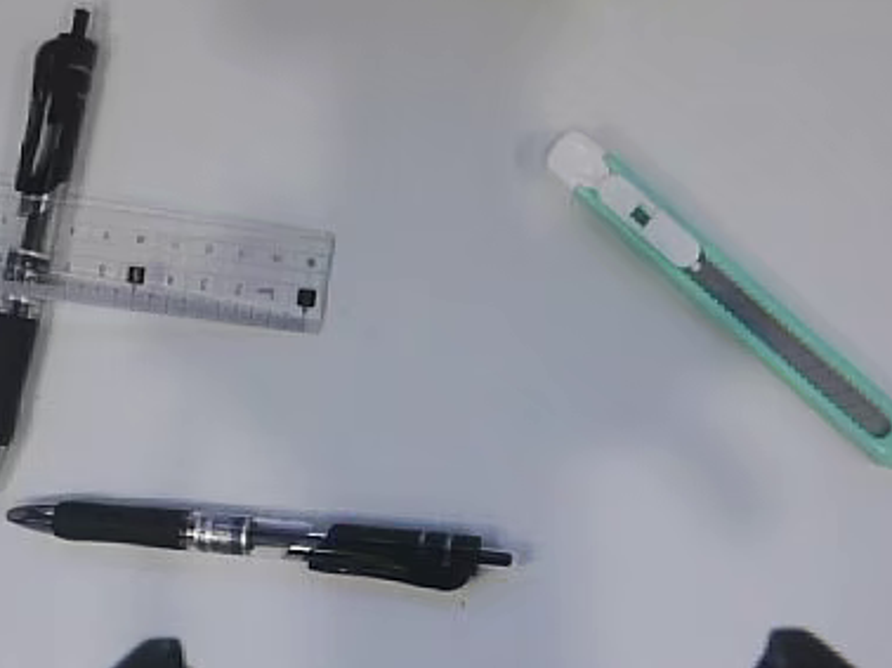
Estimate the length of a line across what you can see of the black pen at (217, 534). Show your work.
True size ≈ 14.1 cm
Endpoints: (10, 511), (491, 566)
Size in the image = √((491 − 10)² + (566 − 511)²) = 484 px
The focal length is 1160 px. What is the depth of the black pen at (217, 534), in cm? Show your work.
Distance = focal length × true size / size in the image = 1160 × 14.1 / 484 = 33.8 cm
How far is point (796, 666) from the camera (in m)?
0.108
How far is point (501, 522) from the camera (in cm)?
32.7
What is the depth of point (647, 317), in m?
0.326
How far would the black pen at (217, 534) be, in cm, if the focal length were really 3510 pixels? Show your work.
Distance = focal length × true size / size in the image = 3510 × 14.1 / 484 = 102.3 cm
